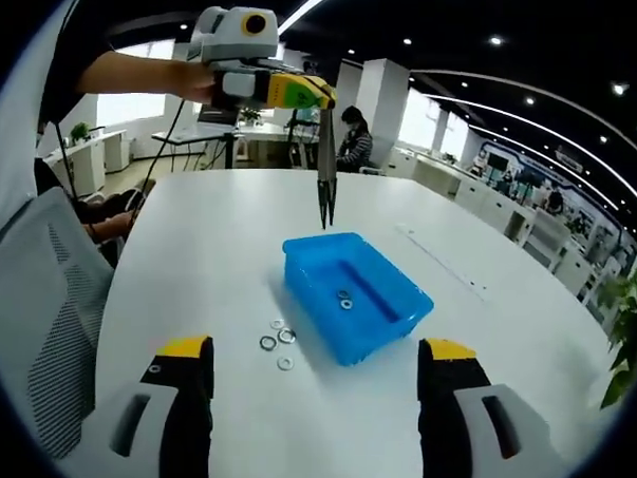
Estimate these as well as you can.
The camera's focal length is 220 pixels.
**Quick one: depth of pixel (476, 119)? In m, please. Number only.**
4.320

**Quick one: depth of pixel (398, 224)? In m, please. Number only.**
0.537

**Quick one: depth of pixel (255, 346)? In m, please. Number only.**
0.200

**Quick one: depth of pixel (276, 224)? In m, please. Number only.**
0.425

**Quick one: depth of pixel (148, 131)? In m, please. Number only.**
2.961

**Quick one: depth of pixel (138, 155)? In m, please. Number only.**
3.078

